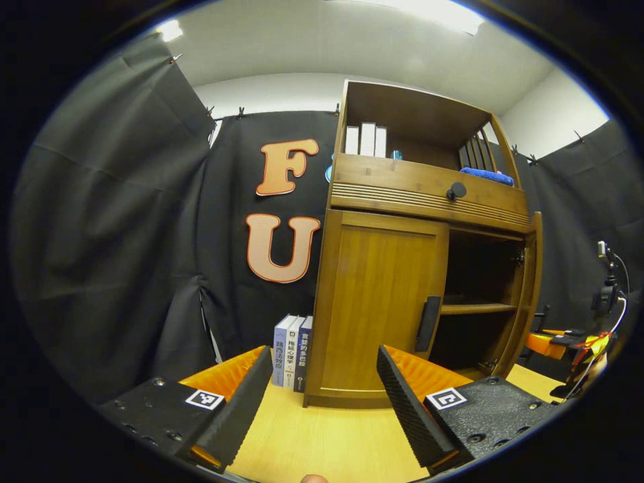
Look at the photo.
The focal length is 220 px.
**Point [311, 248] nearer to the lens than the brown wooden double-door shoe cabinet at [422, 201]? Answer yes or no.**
No

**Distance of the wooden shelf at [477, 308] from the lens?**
16.6 inches

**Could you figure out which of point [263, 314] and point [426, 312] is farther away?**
Point [263, 314]

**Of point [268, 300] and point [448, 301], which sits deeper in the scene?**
Point [268, 300]

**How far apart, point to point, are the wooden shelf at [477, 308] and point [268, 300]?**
32.8 inches

